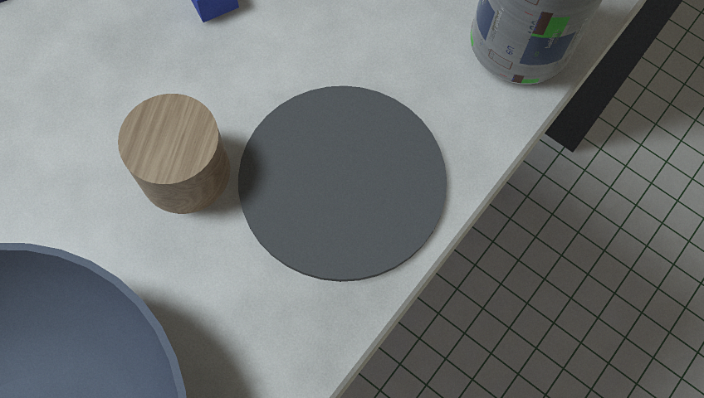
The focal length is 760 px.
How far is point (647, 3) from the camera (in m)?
0.94
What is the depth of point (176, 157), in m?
0.33
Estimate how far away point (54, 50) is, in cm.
38.8
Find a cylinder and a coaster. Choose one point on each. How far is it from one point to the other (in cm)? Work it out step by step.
Cylinder: at (175, 152), depth: about 32.8 cm
Coaster: at (342, 183), depth: about 36.1 cm
Offset across the image: about 7.3 cm
Depth offset = 36.1 - 32.8 = 3.3 cm
Distance = sqrt(offset across the image^2 + depth offset^2) = sqrt(7.3^2 + 3.3^2) = 8.0 cm
